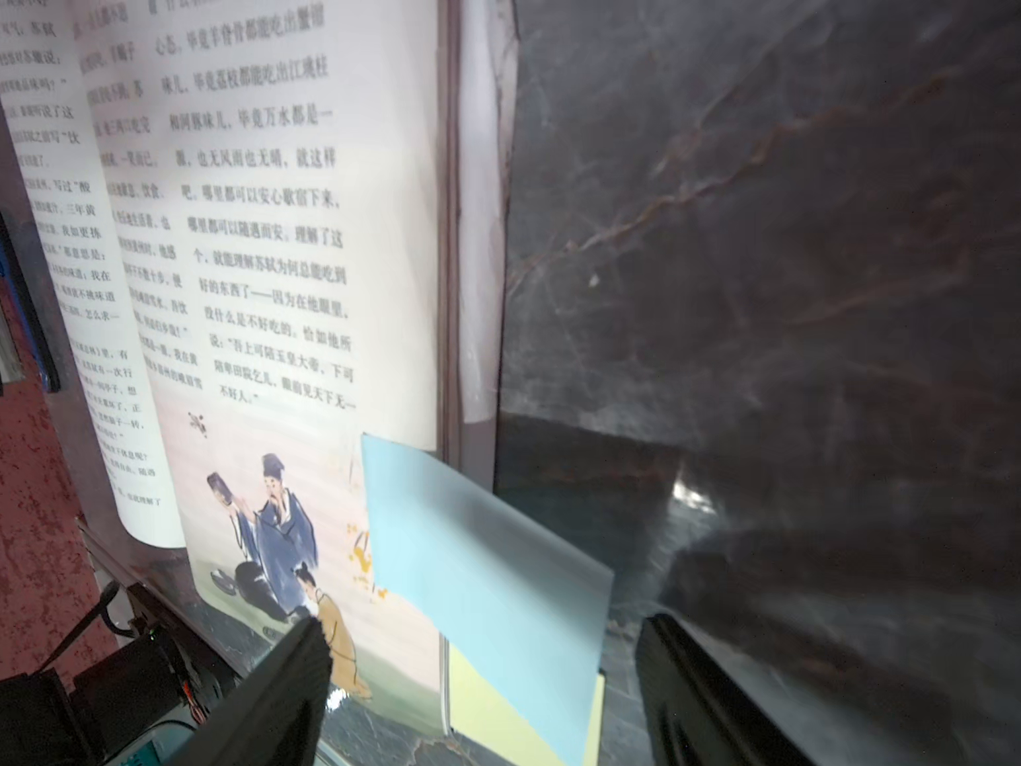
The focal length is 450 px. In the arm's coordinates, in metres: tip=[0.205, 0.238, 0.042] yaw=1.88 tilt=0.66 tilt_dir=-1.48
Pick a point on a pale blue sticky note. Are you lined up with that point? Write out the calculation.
Pale blue sticky note: at (470, 584)
Spot straight below the gripper: (558, 555)
Gap right in the picture ≈ -0.022 m
Gap up in the picture ≈ -0.013 m
Picture right, in the arm's axes = (cos(yaw), sin(yaw)) = (cos(1.88), sin(1.88)) = (-0.304, 0.953)
Picture up, in the arm's axes = (-sin(yaw), cos(yaw)) = (-0.953, -0.304)
Move = gap right × picture right + gap up × picture up = -0.022 × (-0.304, 0.953) + (-0.013) × (-0.953, -0.304) = (0.019, -0.017) m
New position = tip + move = (0.205, 0.238) + (0.019, -0.017) = (0.224, 0.221) m
Distance to move = √(0.019² + (-0.017)²) = 0.025 m
Lined up (within 0.02 m)? 0.025 ≥ 0.02, so no
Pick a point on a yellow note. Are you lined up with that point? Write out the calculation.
Yellow note: at (511, 714)
Spot straight below the gripper: (558, 555)
Gap right in the picture ≈ -0.011 m
Gap up in the picture ≈ -0.061 m
Picture right, in the arm's axes = (cos(yaw), sin(yaw)) = (cos(1.88), sin(1.88)) = (-0.304, 0.953)
Picture up, in the arm's axes = (-sin(yaw), cos(yaw)) = (-0.953, -0.304)
Move = gap right × picture right + gap up × picture up = -0.011 × (-0.304, 0.953) + (-0.061) × (-0.953, -0.304) = (0.061, 0.008) m
New position = tip + move = (0.205, 0.238) + (0.061, 0.008) = (0.266, 0.246) m
Distance to move = √(0.061² + 0.008²) = 0.062 m
Lined up (within 0.02 m)? 0.062 ≥ 0.02, so no
